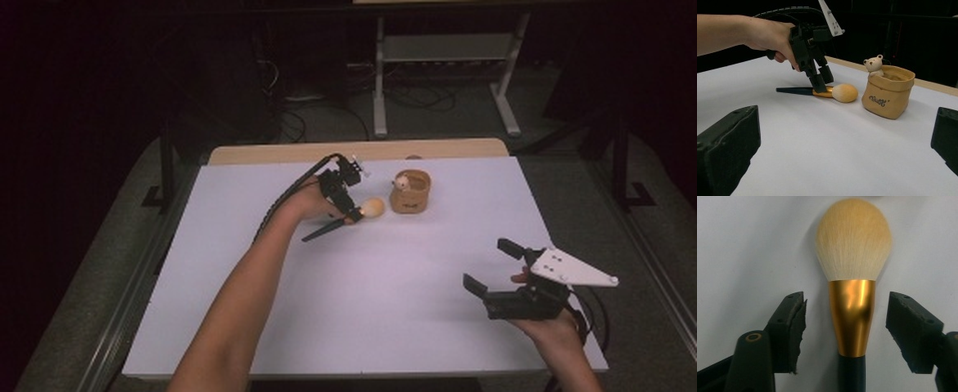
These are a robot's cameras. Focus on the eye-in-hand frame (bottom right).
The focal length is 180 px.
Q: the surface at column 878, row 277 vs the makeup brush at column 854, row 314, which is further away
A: surface at column 878, row 277
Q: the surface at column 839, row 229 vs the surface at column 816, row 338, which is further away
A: surface at column 816, row 338
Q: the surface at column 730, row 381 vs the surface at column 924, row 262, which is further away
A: surface at column 924, row 262
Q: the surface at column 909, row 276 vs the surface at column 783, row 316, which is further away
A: surface at column 909, row 276
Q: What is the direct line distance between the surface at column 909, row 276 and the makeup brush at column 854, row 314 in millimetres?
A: 57
